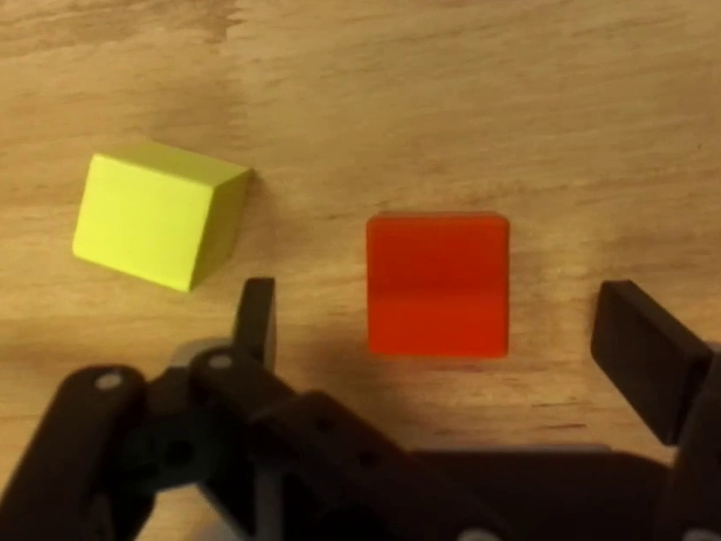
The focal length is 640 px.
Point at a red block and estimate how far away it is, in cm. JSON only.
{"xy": [438, 289], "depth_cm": 14.5}
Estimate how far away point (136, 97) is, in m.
0.189
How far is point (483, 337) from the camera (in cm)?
14.4
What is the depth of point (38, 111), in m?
0.195
